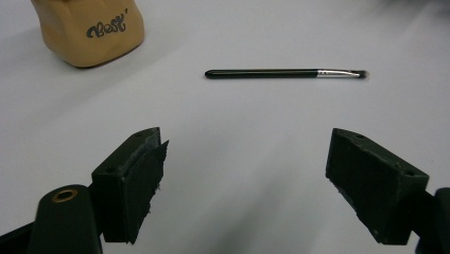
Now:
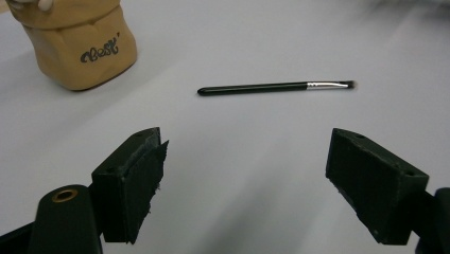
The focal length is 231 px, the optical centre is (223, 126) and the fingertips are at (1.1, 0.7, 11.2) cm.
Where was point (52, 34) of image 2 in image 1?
[59, 4]
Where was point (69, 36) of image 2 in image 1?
[76, 7]
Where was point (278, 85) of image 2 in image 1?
[287, 71]
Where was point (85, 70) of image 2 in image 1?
[90, 46]
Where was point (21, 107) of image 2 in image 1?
[23, 81]
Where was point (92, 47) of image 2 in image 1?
[99, 21]
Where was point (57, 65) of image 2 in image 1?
[62, 38]
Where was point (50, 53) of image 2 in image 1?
[55, 25]
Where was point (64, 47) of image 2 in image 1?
[70, 18]
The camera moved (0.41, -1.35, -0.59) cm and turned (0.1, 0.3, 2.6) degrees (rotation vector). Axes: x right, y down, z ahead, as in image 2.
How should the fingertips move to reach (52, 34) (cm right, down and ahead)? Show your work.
Match in image 1: (59, 4)
Lens distortion: small
Corrected for the turn = (59, 4) rotated by (-0.1, -0.3, -2.6) degrees = (52, 12)
Shift in y = 12 - 34 = -22 px
Pixels from centre = 12 - 126 = -114 px
Depth = (focal length · move down - pixels from centre · move ahead) / shift = (231 · (-1.35) - (-114) · (-0.59)) / (-22) = (-311.85 - 67.26) / (-22) = -379.11 / (-22) = 17.2 cm
Right of the camera ≈ -12.9 cm
Down from the camera ≈ -7.0 cm
From the fingertips = (right, down, depth) - fingertips = (-12.9, -7.0, 17.2) - (1.1, 0.7, 11.2) = (-14.0, -7.7, 6.0) cm
Is that point where the fingertips would close? no
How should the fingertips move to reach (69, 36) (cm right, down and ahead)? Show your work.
Match in image 1: (76, 7)
Lens distortion: small
Corrected for the turn = (76, 7) rotated by (-0.1, -0.3, -2.6) degrees = (69, 14)
Shift in y = 14 - 36 = -22 px
Pixels from centre = 14 - 126 = -112 px
Depth = (focal length · move down - pixels from centre · move ahead) / shift = (231 · (-1.35) - (-112) · (-0.59)) / (-22) = (-311.85 - 66.08) / (-22) = -377.93 / (-22) = 17.2 cm
Right of the camera ≈ -11.7 cm
Down from the camera ≈ -6.8 cm
From the fingertips = (right, down, depth) - fingertips = (-11.7, -6.8, 17.2) - (1.1, 0.7, 11.2) = (-12.8, -7.5, 6.0) cm
Is that point where the fingertips would close? no
